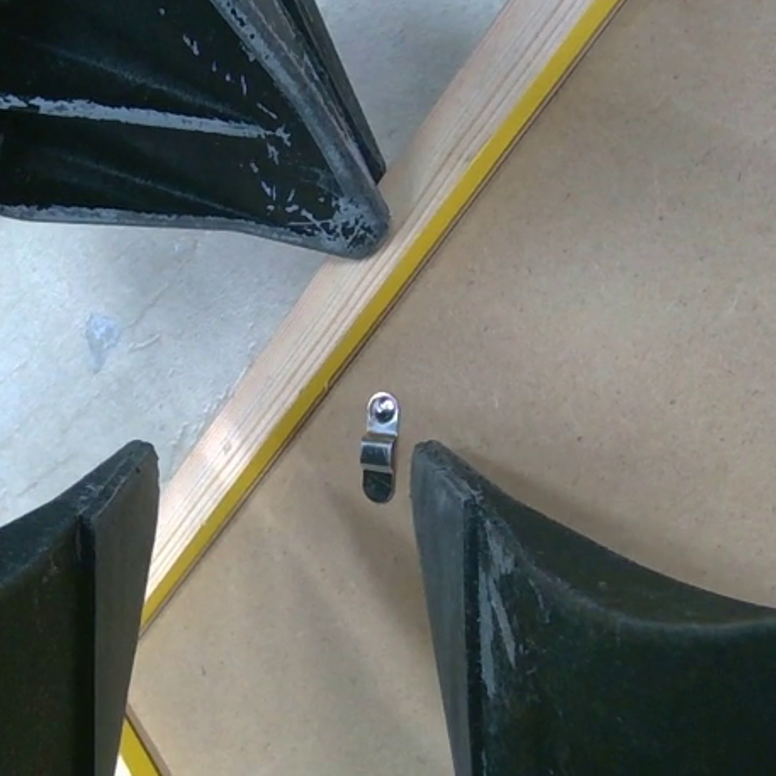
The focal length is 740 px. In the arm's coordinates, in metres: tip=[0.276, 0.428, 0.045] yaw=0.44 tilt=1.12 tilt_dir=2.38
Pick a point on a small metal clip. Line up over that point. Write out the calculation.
Small metal clip: pixel (381, 437)
Spot straight below the gripper: (342, 455)
Offset right in the image ~ 0.010 m
Offset up in the image ~ 0.004 m
Image right, in the arm's axes = (cos(yaw), sin(yaw)) = (cos(0.44), sin(0.44)) = (0.905, 0.426)
Image up, in the arm's axes = (-sin(yaw), cos(yaw)) = (-0.426, 0.905)
Move = offset right * image right + offset up * image up = 0.010 * (0.905, 0.426) + 0.004 * (-0.426, 0.905) = (0.007, 0.008) m
Goal = tip + move = (0.276, 0.428) + (0.007, 0.008) = (0.283, 0.436) m
Length of the move = sqrt(0.007**2 + 0.008**2) = 0.011 m
Lined up before the move (within 0.02 m)? 0.011 < 0.02, so yes
